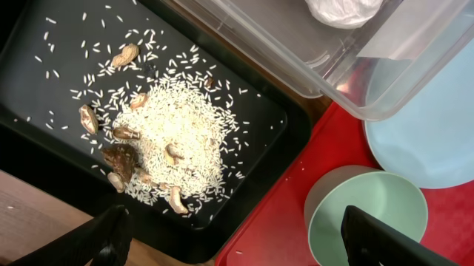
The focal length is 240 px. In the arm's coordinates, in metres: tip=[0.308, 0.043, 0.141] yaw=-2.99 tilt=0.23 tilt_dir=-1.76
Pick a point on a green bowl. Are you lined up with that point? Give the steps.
Green bowl: at (366, 188)
Going straight down, the gripper lands at: (224, 132)
Error right in the picture ≈ 0.158 m
Error up in the picture ≈ -0.065 m
Picture right, in the arm's axes = (cos(yaw), sin(yaw)) = (cos(-2.99), sin(-2.99)) = (-0.989, -0.151)
Picture up, in the arm's axes = (-sin(yaw), cos(yaw)) = (0.151, -0.989)
Move = error right * picture right + error up * picture up = 0.158 * (-0.989, -0.151) + (-0.065) * (0.151, -0.989) = (-0.166, 0.040) m
Goal = tip + move = (0.308, 0.043) + (-0.166, 0.040) = (0.142, 0.083) m
Length of the move = sqrt((-0.166)^2 + 0.040^2) = 0.171 m
Lined up (within 0.02 m)? 0.171 >= 0.02, so no
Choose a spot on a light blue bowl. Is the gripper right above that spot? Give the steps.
Light blue bowl: at (420, 140)
Going straight down, the gripper lands at: (224, 132)
Error right in the picture ≈ 0.210 m
Error up in the picture ≈ -0.010 m
Picture right, in the arm's axes = (cos(yaw), sin(yaw)) = (cos(-2.99), sin(-2.99)) = (-0.989, -0.151)
Picture up, in the arm's axes = (-sin(yaw), cos(yaw)) = (0.151, -0.989)
Move = error right * picture right + error up * picture up = 0.210 * (-0.989, -0.151) + (-0.010) * (0.151, -0.989) = (-0.209, -0.022) m
Goal = tip + move = (0.308, 0.043) + (-0.209, -0.022) = (0.099, 0.021) m
Length of the move = sqrt((-0.209)^2 + (-0.022)^2) = 0.210 m
Lined up (within 0.02 m)? 0.210 >= 0.02, so no
